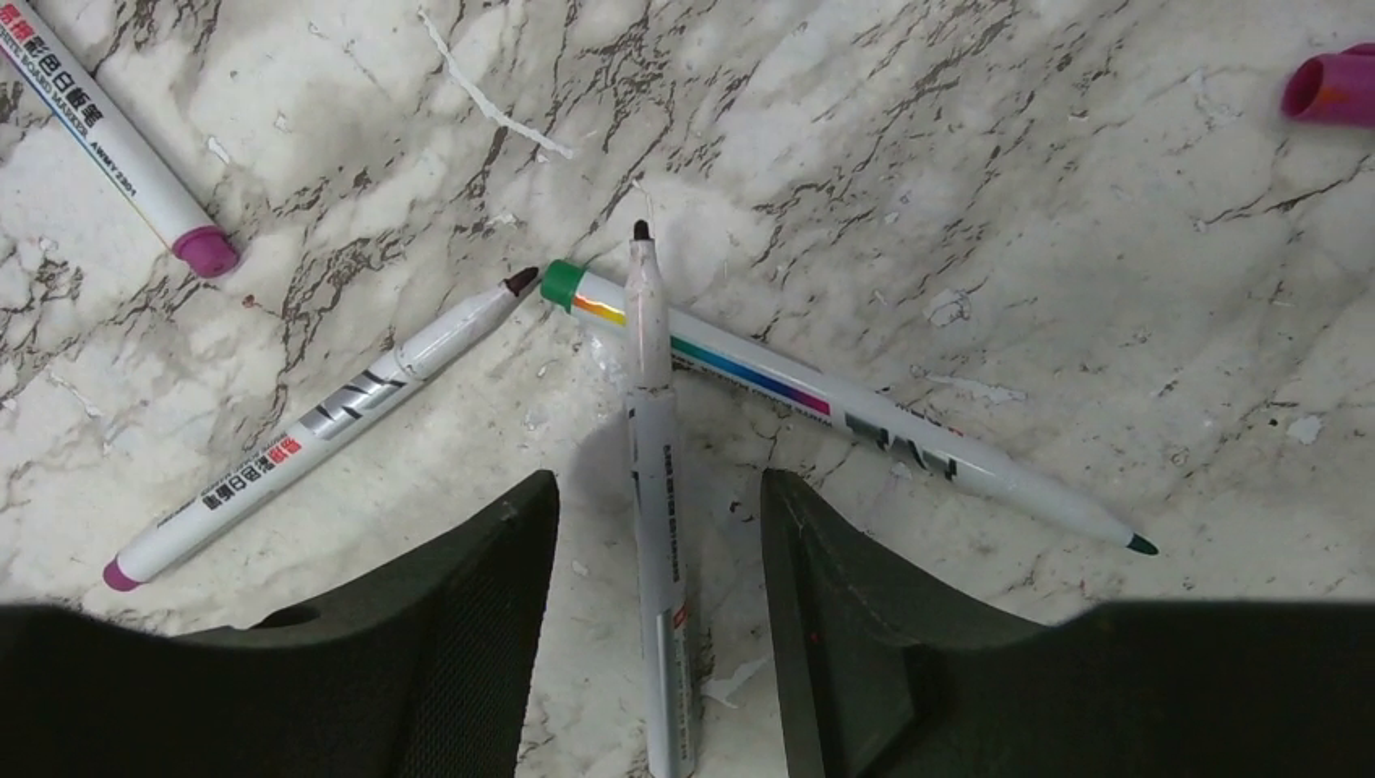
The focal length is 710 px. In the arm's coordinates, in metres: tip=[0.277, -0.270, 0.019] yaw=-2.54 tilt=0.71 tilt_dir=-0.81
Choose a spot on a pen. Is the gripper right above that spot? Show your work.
Pen: at (407, 365)
Where the gripper would land: (659, 485)
Offset right in the picture ~ -0.055 m
Offset up in the picture ~ 0.024 m
Picture right, in the arm's axes = (cos(yaw), sin(yaw)) = (cos(-2.54), sin(-2.54)) = (-0.824, -0.566)
Picture up, in the arm's axes = (-sin(yaw), cos(yaw)) = (0.566, -0.824)
Move = offset right * picture right + offset up * picture up = -0.055 * (-0.824, -0.566) + 0.024 * (0.566, -0.824) = (0.059, 0.011) m
Target = tip + move = (0.277, -0.270) + (0.059, 0.011) = (0.336, -0.259) m
Length of the move = sqrt(0.059**2 + 0.011**2) = 0.060 m
Lined up (within 0.02 m)? 0.060 >= 0.02, so no
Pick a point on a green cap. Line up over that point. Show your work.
Green cap: at (565, 274)
Where the gripper would land: (659, 485)
Offset right in the picture ~ -0.020 m
Offset up in the picture ~ 0.044 m
Picture right, in the arm's axes = (cos(yaw), sin(yaw)) = (cos(-2.54), sin(-2.54)) = (-0.824, -0.566)
Picture up, in the arm's axes = (-sin(yaw), cos(yaw)) = (0.566, -0.824)
Move = offset right * picture right + offset up * picture up = -0.020 * (-0.824, -0.566) + 0.044 * (0.566, -0.824) = (0.041, -0.025) m
Target = tip + move = (0.277, -0.270) + (0.041, -0.025) = (0.318, -0.295) m
Length of the move = sqrt(0.041**2 + (-0.025)**2) = 0.048 m
Lined up already (within 0.02 m)? 0.048 >= 0.02, so no
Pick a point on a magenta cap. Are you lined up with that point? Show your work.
Magenta cap: at (1330, 93)
Where the gripper would land: (659, 485)
Offset right in the picture ~ 0.116 m
Offset up in the picture ~ 0.075 m
Picture right, in the arm's axes = (cos(yaw), sin(yaw)) = (cos(-2.54), sin(-2.54)) = (-0.824, -0.566)
Picture up, in the arm's axes = (-sin(yaw), cos(yaw)) = (0.566, -0.824)
Move = offset right * picture right + offset up * picture up = 0.116 * (-0.824, -0.566) + 0.075 * (0.566, -0.824) = (-0.053, -0.127) m
Target = tip + move = (0.277, -0.270) + (-0.053, -0.127) = (0.224, -0.397) m
Length of the move = sqrt((-0.053)**2 + (-0.127)**2) = 0.138 m
Lined up (within 0.02 m)? 0.138 >= 0.02, so no
